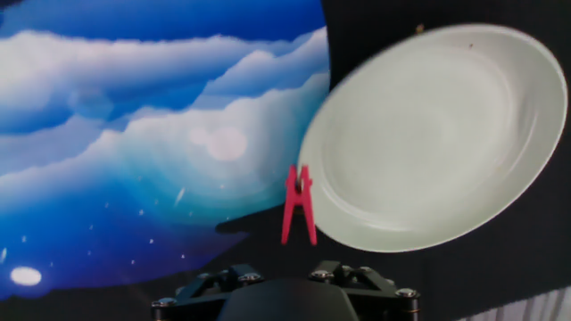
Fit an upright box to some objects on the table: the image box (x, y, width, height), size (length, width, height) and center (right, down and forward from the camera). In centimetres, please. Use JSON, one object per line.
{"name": "white oval plate", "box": [299, 25, 268, 227], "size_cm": [18.7, 18.5, 3.0], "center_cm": [10.8, -0.8, 30.8]}

